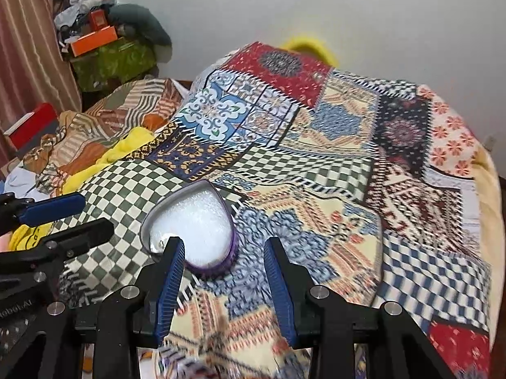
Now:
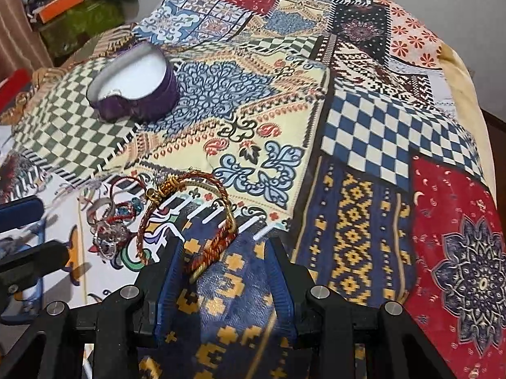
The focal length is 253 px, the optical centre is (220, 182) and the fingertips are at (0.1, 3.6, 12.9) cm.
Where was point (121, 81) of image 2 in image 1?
[177, 225]
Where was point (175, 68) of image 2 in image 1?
[233, 212]
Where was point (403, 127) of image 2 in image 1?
[431, 296]
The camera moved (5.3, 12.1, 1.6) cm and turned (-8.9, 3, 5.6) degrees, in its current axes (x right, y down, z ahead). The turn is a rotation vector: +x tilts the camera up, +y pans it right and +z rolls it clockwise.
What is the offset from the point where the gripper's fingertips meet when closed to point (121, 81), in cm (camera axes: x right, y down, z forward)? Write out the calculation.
Same point in image 1: (177, 225)
Lens distortion: too large to triangulate
Depth: about 24.8 cm
Right of the camera: about -11.0 cm
Down from the camera: about -11.2 cm
Offset = (right, down, depth) - fingertips = (-11.0, -11.2, 24.8) - (0.1, 3.6, 12.9) = (-11.1, -14.8, 11.9) cm
Is that point where the fingertips would close? no
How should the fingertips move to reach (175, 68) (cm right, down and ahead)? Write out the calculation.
Same point in image 1: (233, 212)
Lens distortion: too large to triangulate
Depth: about 26.8 cm
Right of the camera: about -5.2 cm
Down from the camera: about -13.3 cm
Offset = (right, down, depth) - fingertips = (-5.2, -13.3, 26.8) - (0.1, 3.6, 12.9) = (-5.3, -16.9, 13.9) cm
Is that point where the fingertips would close? no
